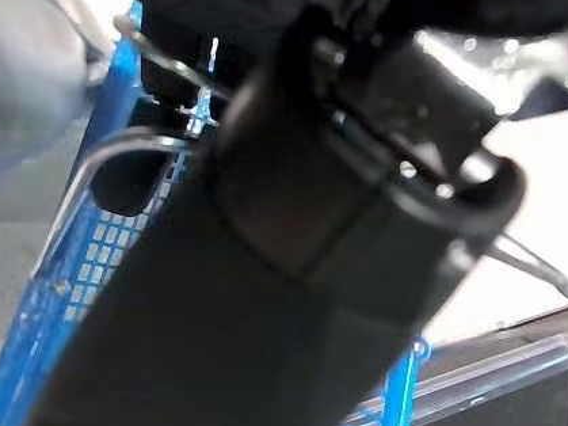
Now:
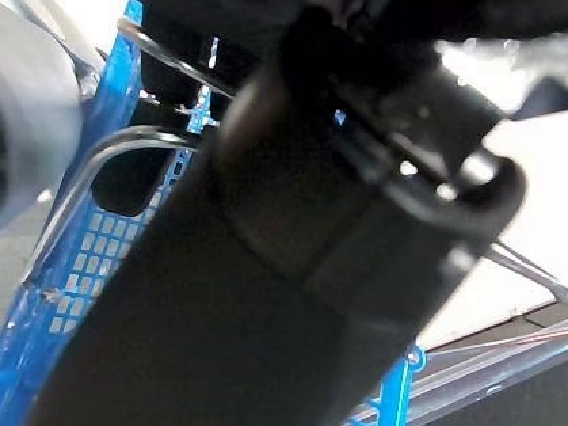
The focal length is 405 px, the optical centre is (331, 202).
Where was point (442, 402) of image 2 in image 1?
[427, 410]
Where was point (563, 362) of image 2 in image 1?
[546, 378]
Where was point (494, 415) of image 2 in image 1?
out of view
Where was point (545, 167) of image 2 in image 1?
[542, 185]
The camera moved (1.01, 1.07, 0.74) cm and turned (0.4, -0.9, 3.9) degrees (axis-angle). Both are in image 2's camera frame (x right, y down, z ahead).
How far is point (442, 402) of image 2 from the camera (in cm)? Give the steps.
Same point in image 1: (427, 410)
Lens distortion: small
Without the rotation = (427, 410) rotated by (-0.4, 0.9, -3.9) degrees = (448, 407)
Parallax in x = 448 - 442 = 6 px, too small to triangulate
Estimated depth ≈ 54.0 cm
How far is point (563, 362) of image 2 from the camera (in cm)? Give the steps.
Same point in image 1: (546, 378)
Lens distortion: small
Without the rotation = (546, 378) rotated by (-0.4, 0.9, -3.9) degrees = (567, 367)
Parallax in y = 367 - 362 = 5 px, too small to triangulate
Estimated depth ≈ 60.0 cm
